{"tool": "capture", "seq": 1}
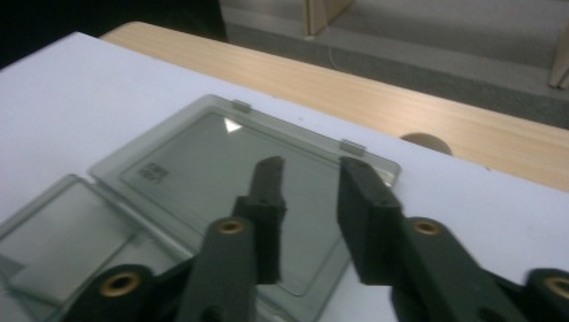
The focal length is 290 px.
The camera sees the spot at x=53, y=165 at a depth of 28 centimetres.
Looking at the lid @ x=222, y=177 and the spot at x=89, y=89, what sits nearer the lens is the lid @ x=222, y=177.
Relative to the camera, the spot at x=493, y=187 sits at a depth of 21 centimetres.
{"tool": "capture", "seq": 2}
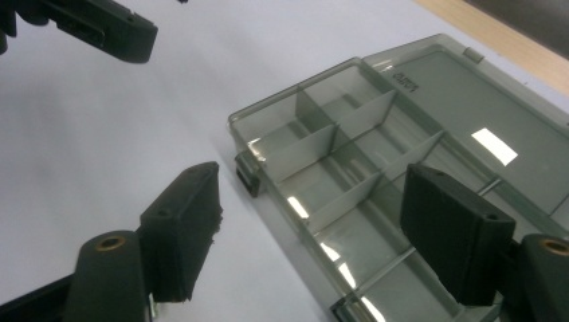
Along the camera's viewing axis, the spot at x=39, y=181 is 23 centimetres out.
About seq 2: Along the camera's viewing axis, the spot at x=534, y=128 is 27 centimetres out.
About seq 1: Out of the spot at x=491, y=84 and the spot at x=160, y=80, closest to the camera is the spot at x=160, y=80.
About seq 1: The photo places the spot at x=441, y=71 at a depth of 140 centimetres.
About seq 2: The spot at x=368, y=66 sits 25 centimetres from the camera.
